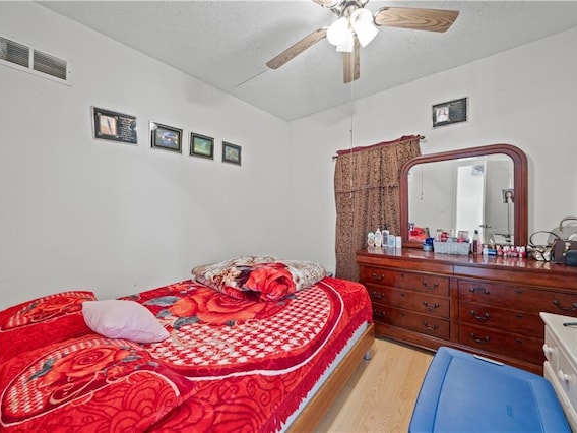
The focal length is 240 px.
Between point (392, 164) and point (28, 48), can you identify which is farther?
point (392, 164)

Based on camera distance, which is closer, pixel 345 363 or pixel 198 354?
pixel 198 354

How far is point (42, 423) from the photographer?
1.97 ft

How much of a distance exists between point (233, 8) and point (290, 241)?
8.65 feet

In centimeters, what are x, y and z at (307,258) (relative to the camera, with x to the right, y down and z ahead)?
(27, 60, 337)

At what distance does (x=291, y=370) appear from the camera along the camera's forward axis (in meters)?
1.03

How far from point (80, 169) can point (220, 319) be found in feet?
4.78

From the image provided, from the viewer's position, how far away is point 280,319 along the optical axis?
137cm

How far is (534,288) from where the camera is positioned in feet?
5.22

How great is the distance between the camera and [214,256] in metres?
2.54

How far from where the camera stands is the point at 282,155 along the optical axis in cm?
341

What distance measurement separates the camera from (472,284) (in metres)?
1.79

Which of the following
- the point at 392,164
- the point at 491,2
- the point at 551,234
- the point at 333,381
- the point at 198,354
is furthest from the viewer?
the point at 392,164

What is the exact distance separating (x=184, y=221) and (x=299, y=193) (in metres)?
1.68

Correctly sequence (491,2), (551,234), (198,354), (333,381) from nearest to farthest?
(198,354) → (333,381) → (491,2) → (551,234)

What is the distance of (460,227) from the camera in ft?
7.45

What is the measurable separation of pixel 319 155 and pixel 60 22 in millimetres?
2588

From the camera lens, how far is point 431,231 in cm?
242

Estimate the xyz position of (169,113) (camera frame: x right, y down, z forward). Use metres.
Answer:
(-1.10, -0.95, 2.17)

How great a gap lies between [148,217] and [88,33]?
140 centimetres

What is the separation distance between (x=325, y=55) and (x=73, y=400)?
101 inches

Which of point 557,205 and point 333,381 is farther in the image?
point 557,205

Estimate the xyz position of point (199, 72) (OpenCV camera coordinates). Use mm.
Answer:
(-860, -1390, 2289)
